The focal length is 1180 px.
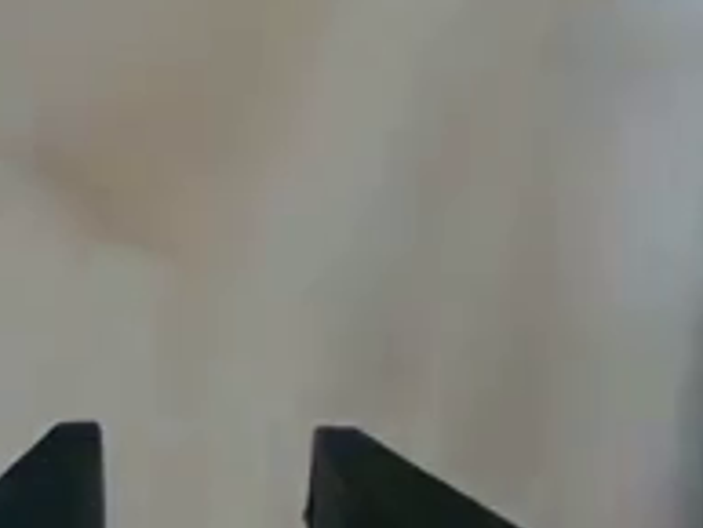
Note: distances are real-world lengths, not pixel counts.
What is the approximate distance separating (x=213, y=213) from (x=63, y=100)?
0.160 ft

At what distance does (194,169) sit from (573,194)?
0.488 ft

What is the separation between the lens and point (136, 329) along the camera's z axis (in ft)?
0.907

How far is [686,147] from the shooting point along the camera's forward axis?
0.454 m

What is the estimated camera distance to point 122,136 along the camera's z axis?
0.286 meters

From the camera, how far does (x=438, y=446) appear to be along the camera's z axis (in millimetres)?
334

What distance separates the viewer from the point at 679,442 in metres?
0.406

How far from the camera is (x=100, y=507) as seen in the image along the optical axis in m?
0.095

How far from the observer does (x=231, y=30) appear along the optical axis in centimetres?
31.9

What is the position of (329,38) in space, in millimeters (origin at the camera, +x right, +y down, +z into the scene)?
(-8, -65, 345)

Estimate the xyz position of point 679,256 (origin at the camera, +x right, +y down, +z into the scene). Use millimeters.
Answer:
(108, -2, 433)

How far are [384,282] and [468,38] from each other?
0.095 m

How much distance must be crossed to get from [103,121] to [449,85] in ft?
0.424

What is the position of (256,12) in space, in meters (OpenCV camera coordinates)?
(-0.027, -0.069, 0.328)

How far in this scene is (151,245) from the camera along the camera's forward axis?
11.22 inches

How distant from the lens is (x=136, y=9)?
11.78 inches

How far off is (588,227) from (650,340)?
42 mm
